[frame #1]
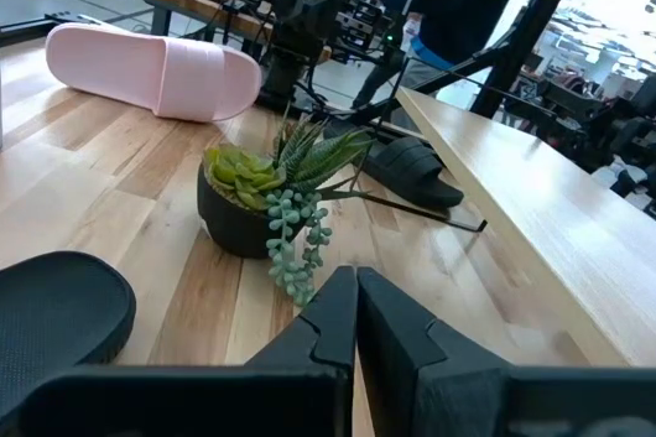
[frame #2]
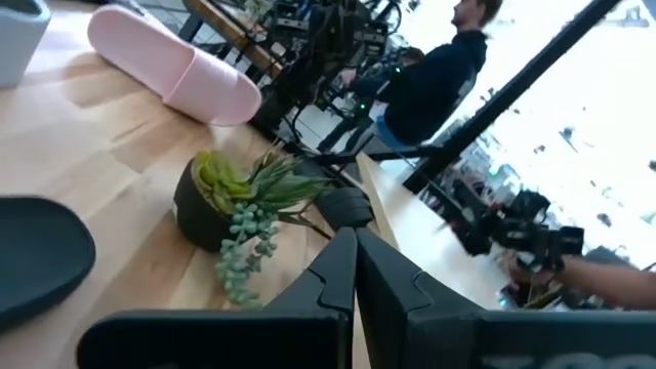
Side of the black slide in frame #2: left.
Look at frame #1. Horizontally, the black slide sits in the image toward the left.
